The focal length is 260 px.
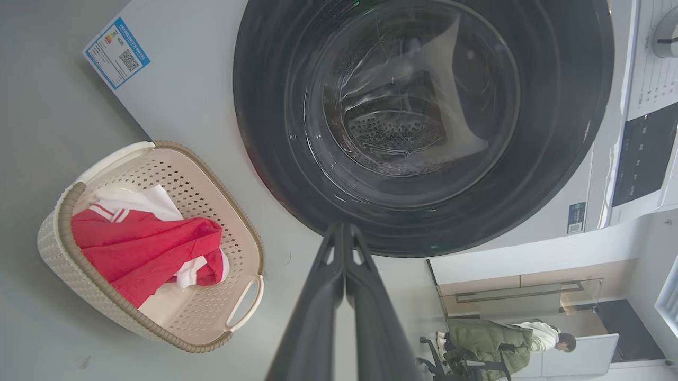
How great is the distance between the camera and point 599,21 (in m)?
0.243

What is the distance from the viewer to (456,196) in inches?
16.13

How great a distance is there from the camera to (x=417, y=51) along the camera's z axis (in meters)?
0.330

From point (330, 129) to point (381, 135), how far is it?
7.9 centimetres

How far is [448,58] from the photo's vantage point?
326 millimetres

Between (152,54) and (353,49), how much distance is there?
28.3 cm

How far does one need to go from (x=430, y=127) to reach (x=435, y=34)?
0.393 feet

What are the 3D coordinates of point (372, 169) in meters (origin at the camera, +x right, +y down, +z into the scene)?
(0.055, -0.057, 0.432)

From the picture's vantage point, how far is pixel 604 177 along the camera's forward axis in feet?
1.284

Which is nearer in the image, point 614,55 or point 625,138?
point 614,55

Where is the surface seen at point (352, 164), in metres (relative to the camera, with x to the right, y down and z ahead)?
(0.022, -0.064, 0.428)

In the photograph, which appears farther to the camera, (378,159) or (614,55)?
(378,159)

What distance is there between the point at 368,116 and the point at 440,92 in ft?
0.339

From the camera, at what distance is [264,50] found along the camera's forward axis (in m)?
0.307

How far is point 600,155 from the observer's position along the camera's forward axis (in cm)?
36.9

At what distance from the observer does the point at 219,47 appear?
333 mm

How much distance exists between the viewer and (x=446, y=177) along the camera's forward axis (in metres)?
0.409

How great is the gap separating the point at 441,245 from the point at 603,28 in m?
0.324

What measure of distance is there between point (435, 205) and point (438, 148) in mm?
93

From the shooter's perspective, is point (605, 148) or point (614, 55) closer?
point (614, 55)

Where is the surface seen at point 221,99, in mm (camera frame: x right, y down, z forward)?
(-173, -152, 375)
